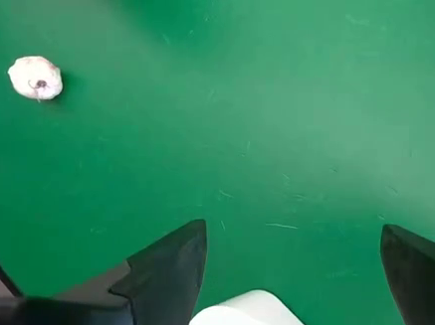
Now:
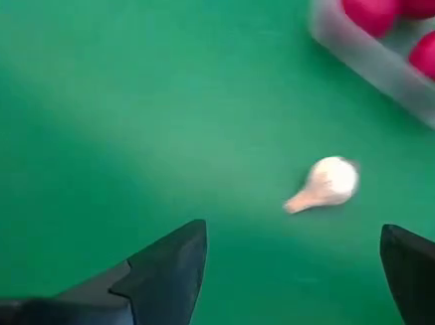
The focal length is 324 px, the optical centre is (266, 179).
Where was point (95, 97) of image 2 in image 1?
[330, 60]
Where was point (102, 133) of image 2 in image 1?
[336, 99]
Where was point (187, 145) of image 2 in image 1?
out of view
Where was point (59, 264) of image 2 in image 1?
[288, 233]
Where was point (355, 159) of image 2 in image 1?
out of view
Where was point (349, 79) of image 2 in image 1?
out of view
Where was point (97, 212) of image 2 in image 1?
[328, 184]
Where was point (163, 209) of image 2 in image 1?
[402, 188]
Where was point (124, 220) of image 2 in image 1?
[357, 195]
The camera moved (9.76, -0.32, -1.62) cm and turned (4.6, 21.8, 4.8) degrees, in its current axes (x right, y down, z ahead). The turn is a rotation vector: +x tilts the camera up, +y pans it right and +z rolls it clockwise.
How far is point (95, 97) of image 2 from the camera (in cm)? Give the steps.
Same point in image 1: (330, 60)
Lens distortion: small
Without the rotation = (330, 60) rotated by (-4.6, -21.8, -4.8) degrees = (196, 89)
Shift in x = 196 - 95 = 101 px
Pixels from centre = 196 - 266 = -70 px
Depth = (focal length · move right - pixels from centre · move ahead) / shift = (324 · 9.76 - (-70) · (-1.62)) / 101 = (3162.24 - 113.4) / 101 = 3048.84 / 101 = 30.2 cm
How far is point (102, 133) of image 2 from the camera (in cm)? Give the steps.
Same point in image 1: (336, 99)
Lens distortion: small
Without the rotation = (336, 99) rotated by (-4.6, -21.8, -4.8) degrees = (205, 126)
Shift in x = 205 - 102 = 103 px
Pixels from centre = 205 - 266 = -61 px
Depth = (focal length · move right - pixels from centre · move ahead) / shift = (324 · 9.76 - (-61) · (-1.62)) / 103 = (3162.24 - 98.82) / 103 = 3063.42 / 103 = 29.7 cm
